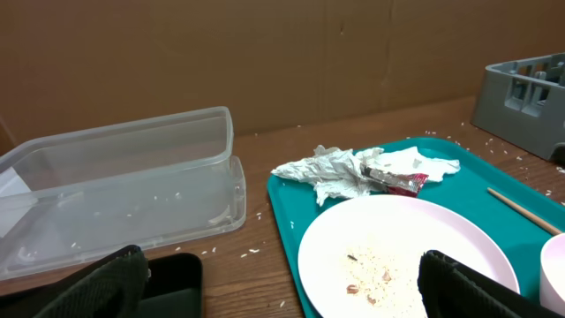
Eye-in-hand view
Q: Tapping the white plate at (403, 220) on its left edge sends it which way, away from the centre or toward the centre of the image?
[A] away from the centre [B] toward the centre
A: A
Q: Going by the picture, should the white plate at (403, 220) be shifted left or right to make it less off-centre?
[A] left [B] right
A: A
